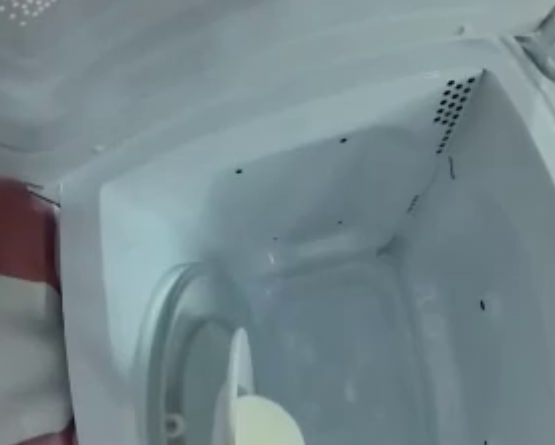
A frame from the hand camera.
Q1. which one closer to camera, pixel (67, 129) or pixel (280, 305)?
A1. pixel (67, 129)

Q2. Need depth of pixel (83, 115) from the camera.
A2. about 10.2 centimeters

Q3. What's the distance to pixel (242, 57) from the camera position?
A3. about 10.5 centimeters

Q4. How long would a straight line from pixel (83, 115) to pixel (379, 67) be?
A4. about 11.2 centimeters

